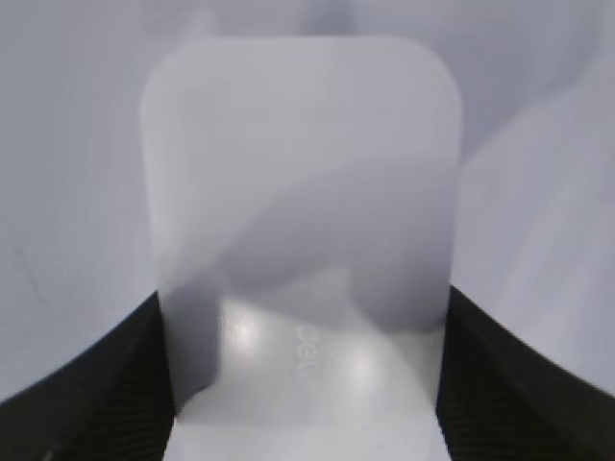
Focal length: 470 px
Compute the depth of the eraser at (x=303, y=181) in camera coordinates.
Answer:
91 millimetres.
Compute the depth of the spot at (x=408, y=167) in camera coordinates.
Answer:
92 millimetres.
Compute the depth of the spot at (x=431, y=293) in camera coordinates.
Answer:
105 millimetres.
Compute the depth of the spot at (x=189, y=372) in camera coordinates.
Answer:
104 millimetres.
